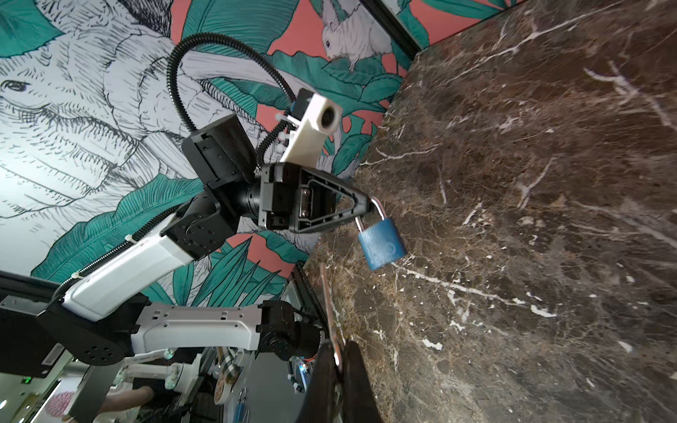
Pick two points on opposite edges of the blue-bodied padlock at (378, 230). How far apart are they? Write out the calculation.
Real size ≈ 3.4 cm
Opposite edges: (359, 239), (394, 224)
Size in pixels = √((394 − 359)² + (239 − 224)²) = 38 px
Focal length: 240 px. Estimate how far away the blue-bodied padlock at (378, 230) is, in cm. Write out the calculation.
Distance = focal length × real size / size in pixels = 240 × 3.4 / 38 = 21.5 cm
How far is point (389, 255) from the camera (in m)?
0.20
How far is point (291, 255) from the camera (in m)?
0.80
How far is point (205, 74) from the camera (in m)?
0.57
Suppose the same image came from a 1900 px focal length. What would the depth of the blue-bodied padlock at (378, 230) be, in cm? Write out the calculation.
Distance = focal length × real size / size in pixels = 1900 × 3.4 / 38 = 170.0 cm
